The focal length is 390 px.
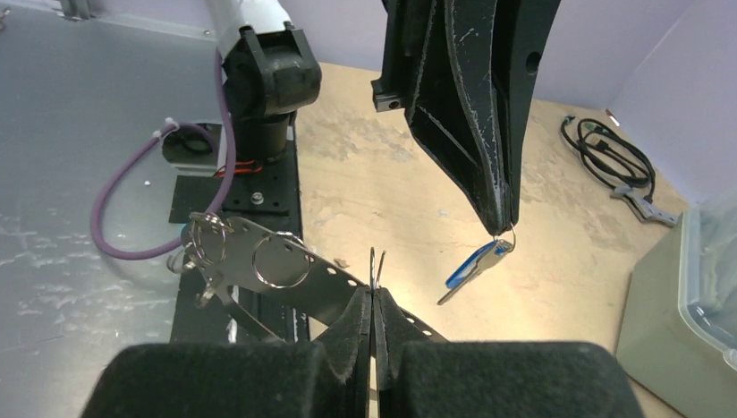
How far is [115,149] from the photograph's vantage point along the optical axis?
0.423 meters

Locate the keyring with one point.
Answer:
(376, 259)

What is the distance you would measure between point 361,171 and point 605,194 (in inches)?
16.50

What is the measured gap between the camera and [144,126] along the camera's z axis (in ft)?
1.502

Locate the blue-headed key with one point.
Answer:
(475, 263)

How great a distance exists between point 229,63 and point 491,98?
0.287 m

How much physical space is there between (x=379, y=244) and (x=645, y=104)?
2.434 ft

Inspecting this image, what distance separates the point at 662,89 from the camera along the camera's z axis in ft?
2.558

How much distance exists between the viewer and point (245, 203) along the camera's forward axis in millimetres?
412

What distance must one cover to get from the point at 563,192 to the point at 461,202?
20.2 cm

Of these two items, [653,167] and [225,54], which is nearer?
[225,54]

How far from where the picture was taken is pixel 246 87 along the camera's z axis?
0.358 m

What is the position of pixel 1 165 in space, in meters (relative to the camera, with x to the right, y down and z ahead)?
(-0.349, -0.042, 0.375)

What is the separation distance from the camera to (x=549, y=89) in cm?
83.1

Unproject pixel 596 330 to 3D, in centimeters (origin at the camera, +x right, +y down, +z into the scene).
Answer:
(26.0, 13.9, 43.1)

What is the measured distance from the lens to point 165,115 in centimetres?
47.8

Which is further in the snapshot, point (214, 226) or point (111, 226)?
point (111, 226)

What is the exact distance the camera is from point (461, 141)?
0.644 ft

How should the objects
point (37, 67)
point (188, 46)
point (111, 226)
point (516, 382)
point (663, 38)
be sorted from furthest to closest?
point (663, 38), point (188, 46), point (37, 67), point (111, 226), point (516, 382)
